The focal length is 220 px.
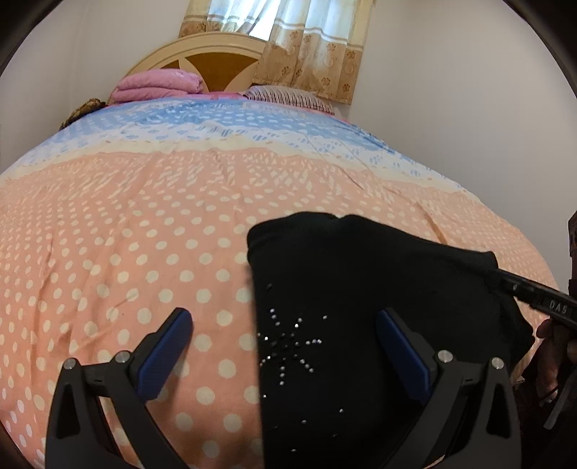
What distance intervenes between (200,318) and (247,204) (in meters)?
0.131

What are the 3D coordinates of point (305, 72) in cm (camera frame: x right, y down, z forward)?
(19.6, -140.4, 137.6)

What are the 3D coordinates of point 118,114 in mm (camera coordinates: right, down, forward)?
(-678, -546, 604)

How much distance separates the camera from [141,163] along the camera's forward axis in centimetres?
28.4

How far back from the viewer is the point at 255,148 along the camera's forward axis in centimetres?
37.9

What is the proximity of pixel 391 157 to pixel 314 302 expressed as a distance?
0.686 meters

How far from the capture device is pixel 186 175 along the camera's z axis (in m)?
0.262

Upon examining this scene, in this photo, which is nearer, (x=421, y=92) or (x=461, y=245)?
(x=461, y=245)

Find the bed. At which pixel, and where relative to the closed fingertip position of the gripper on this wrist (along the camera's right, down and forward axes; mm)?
(108,235), offset (-165, -45, 33)

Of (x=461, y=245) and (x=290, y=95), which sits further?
(x=290, y=95)

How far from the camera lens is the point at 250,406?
93 mm

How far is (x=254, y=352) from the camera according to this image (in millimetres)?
117

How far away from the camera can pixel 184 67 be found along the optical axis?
117.3 centimetres

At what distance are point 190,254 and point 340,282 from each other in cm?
11.2

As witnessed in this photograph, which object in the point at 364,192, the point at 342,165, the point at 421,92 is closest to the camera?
the point at 364,192

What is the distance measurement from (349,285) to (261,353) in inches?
2.33

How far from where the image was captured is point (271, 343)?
99mm

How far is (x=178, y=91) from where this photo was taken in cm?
100.8
